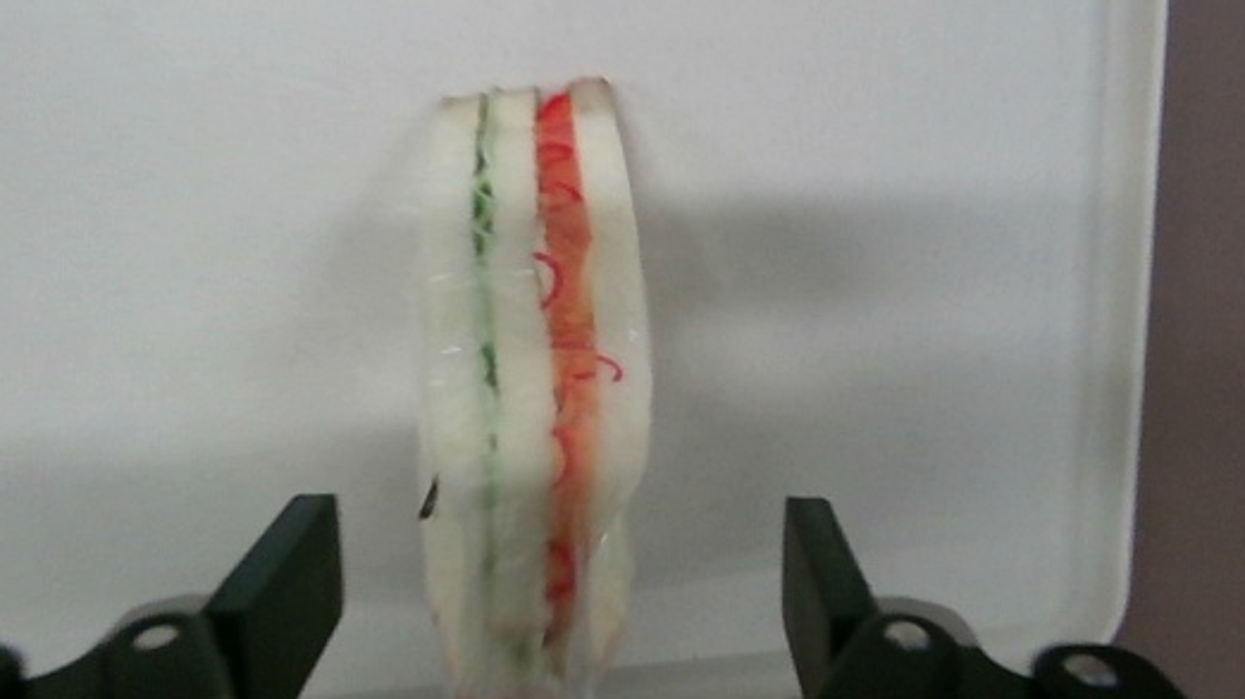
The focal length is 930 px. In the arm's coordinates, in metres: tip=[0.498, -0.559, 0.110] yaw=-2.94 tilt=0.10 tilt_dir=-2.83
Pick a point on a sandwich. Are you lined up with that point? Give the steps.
Sandwich: pixel (530, 385)
Where the gripper would land: (561, 449)
Error right in the picture ≈ -0.006 m
Error up in the picture ≈ 0.012 m
Picture right, in the arm's axes = (cos(yaw), sin(yaw)) = (cos(-2.94), sin(-2.94)) = (-0.980, -0.200)
Picture up, in the arm's axes = (-sin(yaw), cos(yaw)) = (0.200, -0.980)
Move = error right × picture right + error up × picture up = -0.006 × (-0.980, -0.200) + 0.012 × (0.200, -0.980) = (0.008, -0.011) m
Target = tip + move = (0.498, -0.559) + (0.008, -0.011) = (0.506, -0.570) m
Distance to move = √(0.008² + (-0.011)²) = 0.014 m
Lined up (within 0.02 m)? 0.014 < 0.02, so yes
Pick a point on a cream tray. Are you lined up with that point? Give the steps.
Cream tray: pixel (153, 122)
Where the gripper would land: (561, 449)
Error right in the picture ≈ -0.103 m
Error up in the picture ≈ 0.068 m
Picture right, in the arm's axes = (cos(yaw), sin(yaw)) = (cos(-2.94), sin(-2.94)) = (-0.980, -0.200)
Picture up, in the arm's axes = (-sin(yaw), cos(yaw)) = (0.200, -0.980)
Move = error right × picture right + error up × picture up = -0.103 × (-0.980, -0.200) + 0.068 × (0.200, -0.980) = (0.115, -0.046) m
Target = tip + move = (0.498, -0.559) + (0.115, -0.046) = (0.613, -0.605) m
Distance to move = √(0.115² + (-0.046)²) = 0.124 m
Lined up (within 0.02 m)? 0.124 ≥ 0.02, so no
